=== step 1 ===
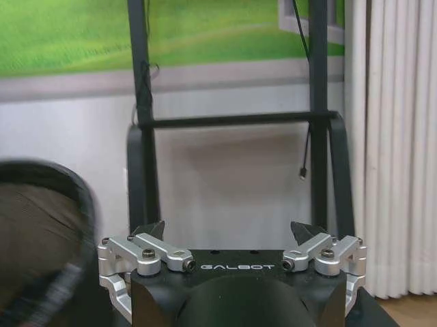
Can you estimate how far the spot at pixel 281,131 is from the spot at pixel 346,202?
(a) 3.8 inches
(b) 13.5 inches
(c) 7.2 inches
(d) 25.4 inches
(b)

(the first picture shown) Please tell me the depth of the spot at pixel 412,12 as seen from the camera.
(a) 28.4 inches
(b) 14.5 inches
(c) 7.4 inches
(a)

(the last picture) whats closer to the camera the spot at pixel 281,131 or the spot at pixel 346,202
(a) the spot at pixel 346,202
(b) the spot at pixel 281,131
(a)

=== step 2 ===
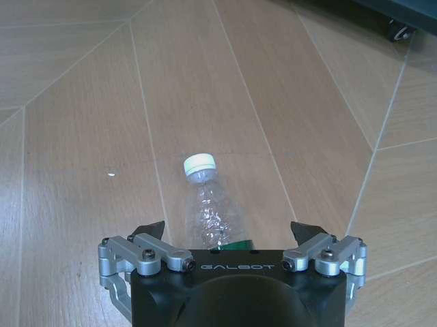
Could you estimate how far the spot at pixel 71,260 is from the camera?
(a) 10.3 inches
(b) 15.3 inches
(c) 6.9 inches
(a)

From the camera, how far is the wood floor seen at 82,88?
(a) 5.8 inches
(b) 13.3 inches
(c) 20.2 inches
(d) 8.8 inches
(b)

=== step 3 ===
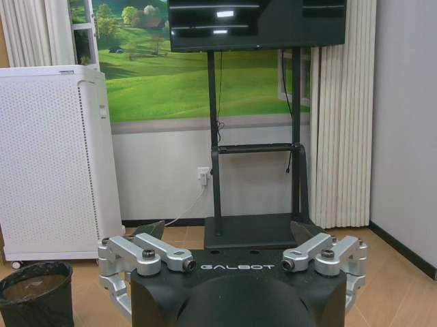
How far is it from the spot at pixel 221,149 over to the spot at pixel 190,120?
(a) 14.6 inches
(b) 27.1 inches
(a)

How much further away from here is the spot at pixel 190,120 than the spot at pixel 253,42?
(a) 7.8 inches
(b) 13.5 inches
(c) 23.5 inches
(b)

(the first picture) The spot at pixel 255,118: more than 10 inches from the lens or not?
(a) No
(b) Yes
(b)

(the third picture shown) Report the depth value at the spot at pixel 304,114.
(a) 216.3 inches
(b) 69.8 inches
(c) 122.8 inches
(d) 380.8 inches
(b)

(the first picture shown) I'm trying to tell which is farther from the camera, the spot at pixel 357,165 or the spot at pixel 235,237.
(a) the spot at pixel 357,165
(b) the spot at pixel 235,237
(b)

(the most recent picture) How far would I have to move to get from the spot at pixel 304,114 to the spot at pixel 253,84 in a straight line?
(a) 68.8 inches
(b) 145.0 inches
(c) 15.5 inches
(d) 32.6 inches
(c)

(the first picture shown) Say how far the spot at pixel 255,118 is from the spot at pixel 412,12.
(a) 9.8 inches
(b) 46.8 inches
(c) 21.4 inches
(c)

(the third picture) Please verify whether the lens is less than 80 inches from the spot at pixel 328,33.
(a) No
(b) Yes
(b)

